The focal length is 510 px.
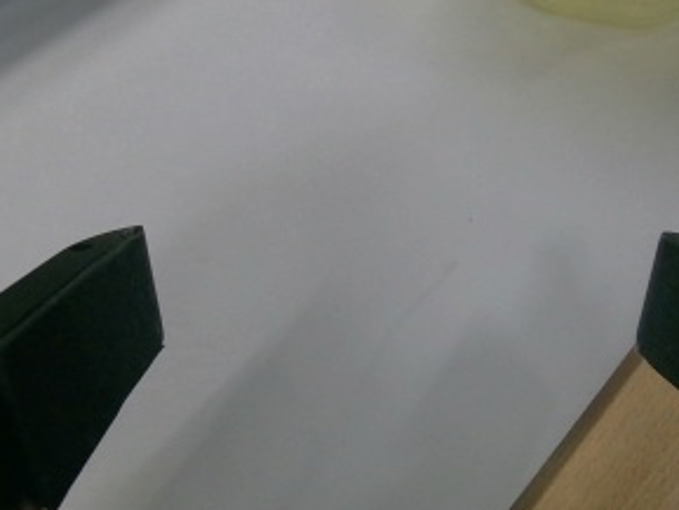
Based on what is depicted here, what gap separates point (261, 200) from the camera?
147 millimetres

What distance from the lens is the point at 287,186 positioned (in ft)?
0.488

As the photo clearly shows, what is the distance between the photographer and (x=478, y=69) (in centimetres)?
16.2

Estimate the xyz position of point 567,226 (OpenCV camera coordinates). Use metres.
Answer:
(0.061, -0.008, 0.133)

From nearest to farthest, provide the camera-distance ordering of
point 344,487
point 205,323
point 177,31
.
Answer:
point 344,487 < point 205,323 < point 177,31

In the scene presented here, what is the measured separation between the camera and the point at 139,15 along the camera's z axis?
19.1 cm

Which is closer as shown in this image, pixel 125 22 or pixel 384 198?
pixel 384 198

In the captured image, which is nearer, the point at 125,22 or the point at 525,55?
the point at 525,55

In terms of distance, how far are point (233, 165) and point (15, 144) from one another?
0.244ft

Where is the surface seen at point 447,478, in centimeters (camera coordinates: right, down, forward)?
(2.3, 4.8, 10.8)

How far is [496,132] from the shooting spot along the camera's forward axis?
0.491 ft

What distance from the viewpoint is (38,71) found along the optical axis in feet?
0.602

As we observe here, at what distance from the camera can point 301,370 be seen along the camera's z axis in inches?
4.85

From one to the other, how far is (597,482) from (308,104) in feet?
0.432

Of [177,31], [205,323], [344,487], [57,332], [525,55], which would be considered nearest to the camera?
[57,332]

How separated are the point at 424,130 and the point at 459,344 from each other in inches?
2.63

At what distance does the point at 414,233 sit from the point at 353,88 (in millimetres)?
57

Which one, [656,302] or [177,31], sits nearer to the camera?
[656,302]

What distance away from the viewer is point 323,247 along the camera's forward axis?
5.44 inches

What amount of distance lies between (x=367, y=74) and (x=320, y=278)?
0.073 metres

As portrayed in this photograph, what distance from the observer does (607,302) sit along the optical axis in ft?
0.402

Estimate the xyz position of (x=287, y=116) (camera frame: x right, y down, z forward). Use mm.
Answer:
(-16, -43, 161)

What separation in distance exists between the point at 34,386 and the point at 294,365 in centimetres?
6.5
